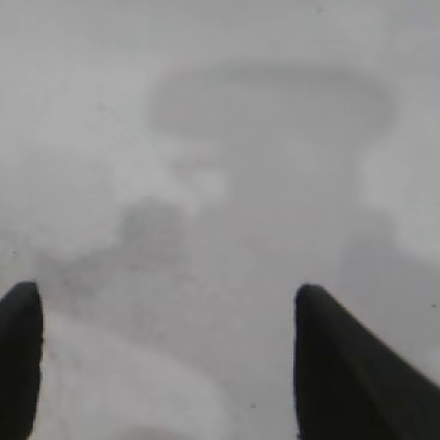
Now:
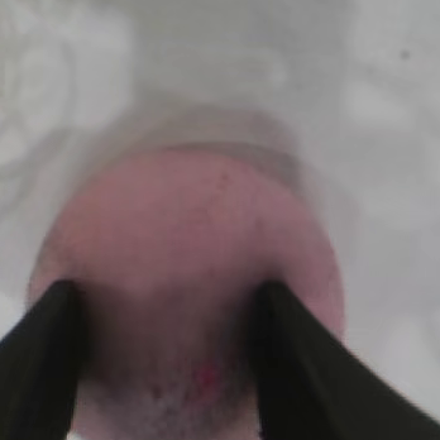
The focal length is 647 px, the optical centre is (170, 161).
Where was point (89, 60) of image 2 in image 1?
[79, 433]
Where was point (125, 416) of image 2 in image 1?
out of view
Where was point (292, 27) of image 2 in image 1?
[191, 405]
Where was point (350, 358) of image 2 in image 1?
on the gripper
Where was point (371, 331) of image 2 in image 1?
out of view
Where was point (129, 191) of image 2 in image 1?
out of view
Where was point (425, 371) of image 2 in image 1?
out of view
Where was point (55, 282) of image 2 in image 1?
on the gripper
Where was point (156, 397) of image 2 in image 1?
out of view
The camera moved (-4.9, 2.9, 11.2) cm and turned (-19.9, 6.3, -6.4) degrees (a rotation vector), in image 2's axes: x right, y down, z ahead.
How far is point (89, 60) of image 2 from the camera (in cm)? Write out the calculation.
In image 1: (79, 433)
Lens distortion: small
Corrected for the turn = (79, 433) rotated by (19.9, -6.3, 6.4) degrees = (-2, 182)
Shift in y = 182 - 60 = 122 px
Pixels from centre = 182 - 161 = 21 px
Depth = (focal length * move down - pixels from centre * move ahead) / shift = (647 * 2.9 - 21 * 11.2) / 122 = (1876.3 - 235.2) / 122 = 1641.1 / 122 = 13.5 cm
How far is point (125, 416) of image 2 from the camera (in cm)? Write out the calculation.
In image 1: out of view, so can't triangulate
Estimated depth: about 11.6 cm
